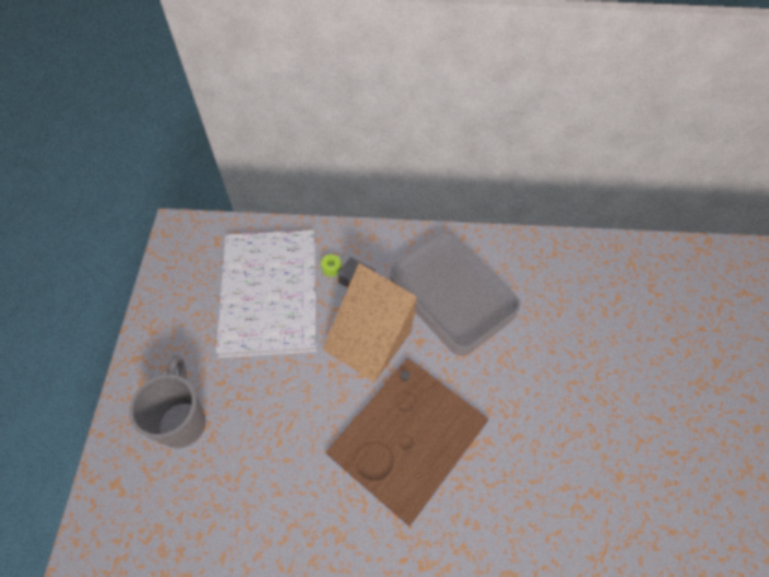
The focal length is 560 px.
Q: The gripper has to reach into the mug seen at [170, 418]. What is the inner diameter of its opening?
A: about 6.9 cm
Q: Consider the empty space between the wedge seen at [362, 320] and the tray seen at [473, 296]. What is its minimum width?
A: about 2.4 cm
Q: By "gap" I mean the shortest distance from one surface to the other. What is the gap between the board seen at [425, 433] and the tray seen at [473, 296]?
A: about 4.9 cm
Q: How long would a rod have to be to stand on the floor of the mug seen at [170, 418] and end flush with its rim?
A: about 7.5 cm
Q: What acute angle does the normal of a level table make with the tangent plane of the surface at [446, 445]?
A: about 90 degrees
